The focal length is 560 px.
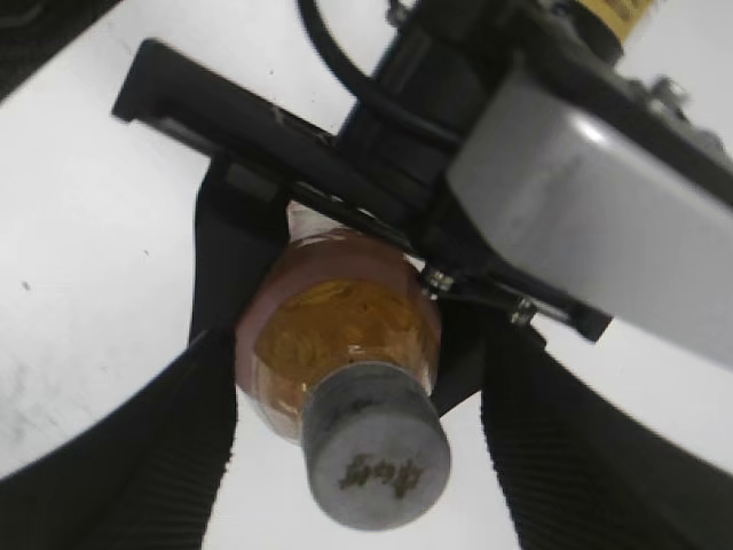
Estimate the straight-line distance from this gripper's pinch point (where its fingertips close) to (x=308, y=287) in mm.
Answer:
30

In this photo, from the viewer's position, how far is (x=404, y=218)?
5.07 inches

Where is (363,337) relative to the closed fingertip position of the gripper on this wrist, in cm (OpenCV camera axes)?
(0.0, -0.6, 1.0)

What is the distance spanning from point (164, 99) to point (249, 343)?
0.061m

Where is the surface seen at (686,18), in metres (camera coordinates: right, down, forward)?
(0.190, -0.141, 0.339)

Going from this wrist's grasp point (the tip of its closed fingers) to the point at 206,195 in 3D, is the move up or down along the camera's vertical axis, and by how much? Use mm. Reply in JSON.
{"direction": "up", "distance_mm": 39}

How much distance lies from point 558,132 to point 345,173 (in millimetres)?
55

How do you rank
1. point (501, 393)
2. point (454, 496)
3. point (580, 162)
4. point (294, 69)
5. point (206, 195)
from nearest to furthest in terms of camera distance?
1. point (580, 162)
2. point (501, 393)
3. point (206, 195)
4. point (294, 69)
5. point (454, 496)

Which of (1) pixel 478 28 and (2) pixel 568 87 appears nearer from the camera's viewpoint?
(2) pixel 568 87

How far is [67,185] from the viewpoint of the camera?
11.20 inches

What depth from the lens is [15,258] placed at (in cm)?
28.8

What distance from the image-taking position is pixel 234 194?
13.6 centimetres

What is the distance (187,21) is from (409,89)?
0.663 ft

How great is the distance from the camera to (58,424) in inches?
12.41

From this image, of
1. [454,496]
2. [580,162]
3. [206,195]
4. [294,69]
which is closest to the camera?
[580,162]

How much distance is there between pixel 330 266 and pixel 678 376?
14.38 inches

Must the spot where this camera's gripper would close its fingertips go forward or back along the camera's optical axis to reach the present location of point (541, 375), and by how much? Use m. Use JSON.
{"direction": "back", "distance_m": 0.026}

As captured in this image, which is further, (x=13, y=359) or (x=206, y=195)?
(x=13, y=359)

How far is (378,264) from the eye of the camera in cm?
14.4

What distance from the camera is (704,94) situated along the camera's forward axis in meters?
0.355

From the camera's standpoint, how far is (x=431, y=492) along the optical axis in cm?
11.0

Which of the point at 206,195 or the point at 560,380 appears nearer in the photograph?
the point at 560,380

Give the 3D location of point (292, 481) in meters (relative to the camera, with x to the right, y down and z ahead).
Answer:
(-0.049, 0.145, 0.359)

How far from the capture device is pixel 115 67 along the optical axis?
0.903 feet

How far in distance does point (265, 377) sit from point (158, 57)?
75mm

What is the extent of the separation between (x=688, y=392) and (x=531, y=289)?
34.0 cm

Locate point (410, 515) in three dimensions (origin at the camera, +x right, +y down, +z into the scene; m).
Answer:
(0.008, 0.051, 0.109)
